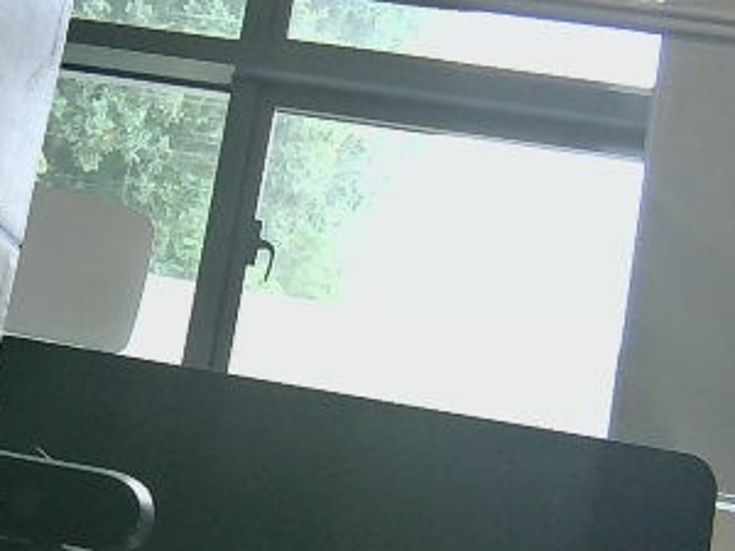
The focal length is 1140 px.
the point at 91,530 depth (from camera) = 0.3 m
camera proximity the point at 42,530 vs the point at 13,133 = The point at 42,530
estimated 3D distance, the point at 91,530 to the point at 109,295 = 2.2 m
the point at 256,206 camera depth = 2.8 m
spatial distance the point at 8,30 to the point at 256,206 = 1.6 m
more distant: the point at 8,30 or the point at 109,295 = The point at 109,295
the point at 591,20 depth from viewpoint = 1.4 m
